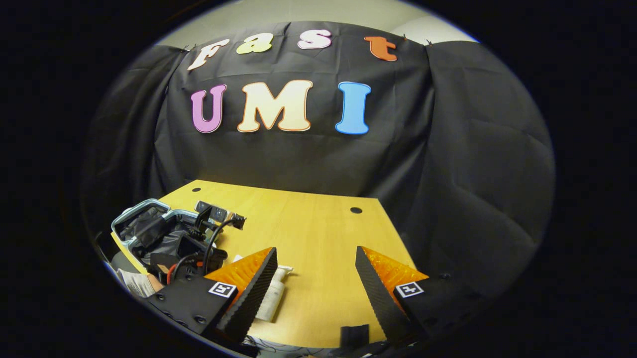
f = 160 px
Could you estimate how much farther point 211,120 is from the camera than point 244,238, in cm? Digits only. 25.1
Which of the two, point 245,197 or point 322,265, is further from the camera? point 245,197
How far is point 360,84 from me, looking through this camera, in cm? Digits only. 65.7
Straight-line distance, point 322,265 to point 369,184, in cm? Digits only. 60.3
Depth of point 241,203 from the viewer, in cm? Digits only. 62.6
